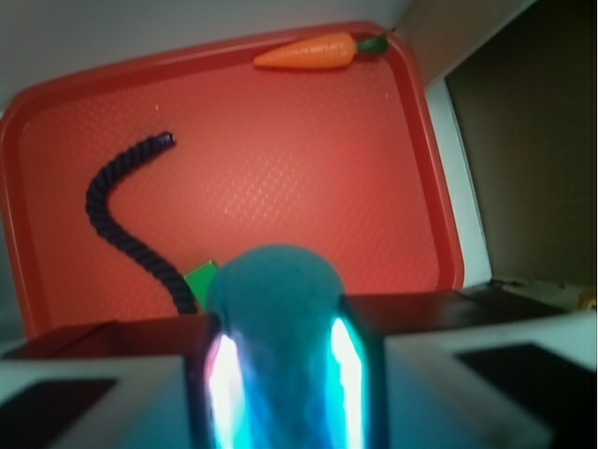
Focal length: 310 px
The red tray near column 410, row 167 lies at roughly 11.8 in from the camera.
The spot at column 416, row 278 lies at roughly 11.8 in from the camera.
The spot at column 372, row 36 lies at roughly 11.3 in from the camera.
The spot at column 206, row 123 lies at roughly 11.2 in from the camera.
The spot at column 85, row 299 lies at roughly 10.6 in from the camera.
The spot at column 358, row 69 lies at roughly 11.7 in from the camera.
